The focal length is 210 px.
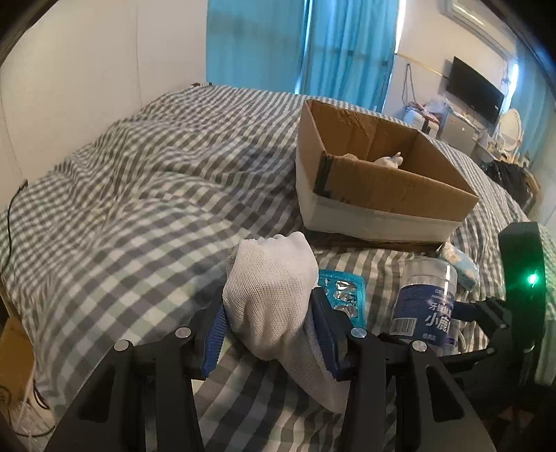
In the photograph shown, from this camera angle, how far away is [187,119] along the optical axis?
0.393m

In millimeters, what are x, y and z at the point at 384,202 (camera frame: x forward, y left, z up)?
(167, -100, 31)

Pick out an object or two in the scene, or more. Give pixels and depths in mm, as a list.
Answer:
- open cardboard box (382,194): 161 mm
- white sock (269,302): 95 mm
- grey-and-white checked bed (138,208): 166 mm

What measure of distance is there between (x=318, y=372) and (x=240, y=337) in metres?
0.045

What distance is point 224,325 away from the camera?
0.095m

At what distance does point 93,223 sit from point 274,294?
11.79 inches

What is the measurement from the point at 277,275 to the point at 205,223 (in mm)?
107

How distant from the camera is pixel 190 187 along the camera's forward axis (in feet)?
0.729

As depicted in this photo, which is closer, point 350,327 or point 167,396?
point 167,396

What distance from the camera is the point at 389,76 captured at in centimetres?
136.9

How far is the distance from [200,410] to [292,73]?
213.4cm

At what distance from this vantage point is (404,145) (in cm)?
28.6

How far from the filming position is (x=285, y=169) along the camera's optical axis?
0.948 feet

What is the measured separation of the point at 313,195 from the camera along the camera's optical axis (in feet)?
0.584

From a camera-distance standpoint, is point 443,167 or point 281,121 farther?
point 281,121

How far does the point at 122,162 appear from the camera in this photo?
27.1 centimetres

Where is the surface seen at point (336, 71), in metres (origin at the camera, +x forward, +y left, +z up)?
(1.571, -0.656, 1.652)

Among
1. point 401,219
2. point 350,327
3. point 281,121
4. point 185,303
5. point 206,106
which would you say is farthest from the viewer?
point 206,106
